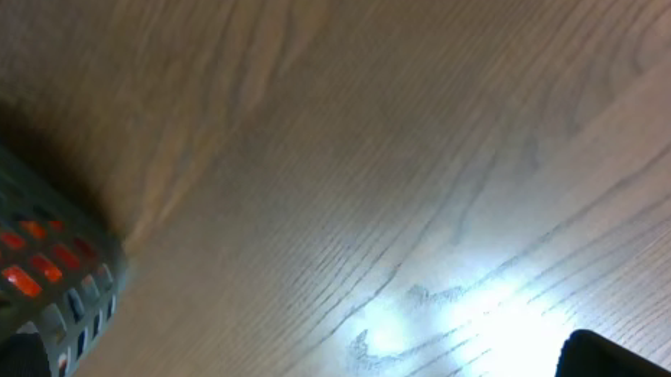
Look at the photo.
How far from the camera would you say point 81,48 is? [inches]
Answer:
13.4
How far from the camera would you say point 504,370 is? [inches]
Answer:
15.0
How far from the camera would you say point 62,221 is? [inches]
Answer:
13.2
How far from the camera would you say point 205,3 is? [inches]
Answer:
12.9
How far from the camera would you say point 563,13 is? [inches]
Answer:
12.4
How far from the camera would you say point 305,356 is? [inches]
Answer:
15.4
